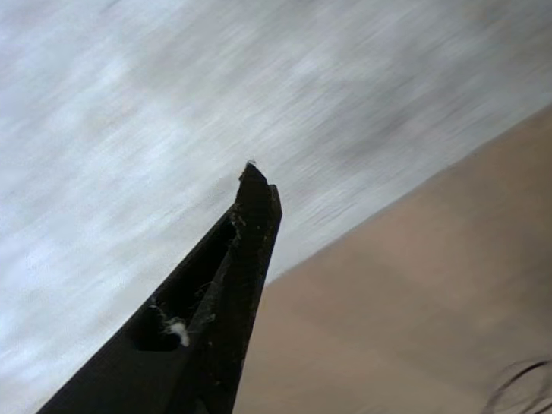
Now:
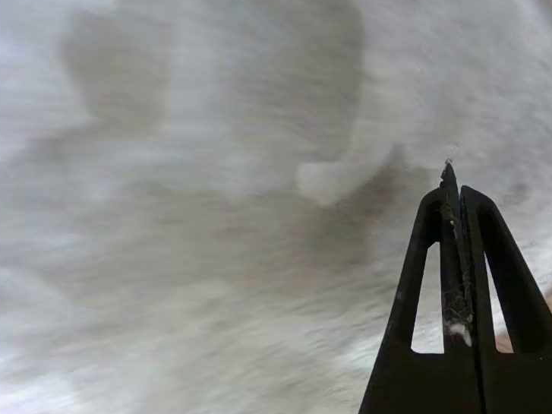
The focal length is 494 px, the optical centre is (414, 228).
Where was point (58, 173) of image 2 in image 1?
out of view
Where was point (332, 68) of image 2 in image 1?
out of view
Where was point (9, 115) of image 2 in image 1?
out of view
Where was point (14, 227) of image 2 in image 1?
out of view
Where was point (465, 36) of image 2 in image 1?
out of view
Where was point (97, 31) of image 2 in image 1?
out of view
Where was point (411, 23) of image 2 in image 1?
out of view
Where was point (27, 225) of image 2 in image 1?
out of view
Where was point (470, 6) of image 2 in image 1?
out of view
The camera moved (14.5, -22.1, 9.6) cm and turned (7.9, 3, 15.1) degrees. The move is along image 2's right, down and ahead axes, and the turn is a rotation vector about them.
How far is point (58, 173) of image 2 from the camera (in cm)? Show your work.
In image 1: out of view, so can't triangulate
Estimated depth ~ 14.3 cm
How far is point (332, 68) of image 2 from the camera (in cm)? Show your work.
In image 1: out of view, so can't triangulate
Estimated depth ~ 15.4 cm
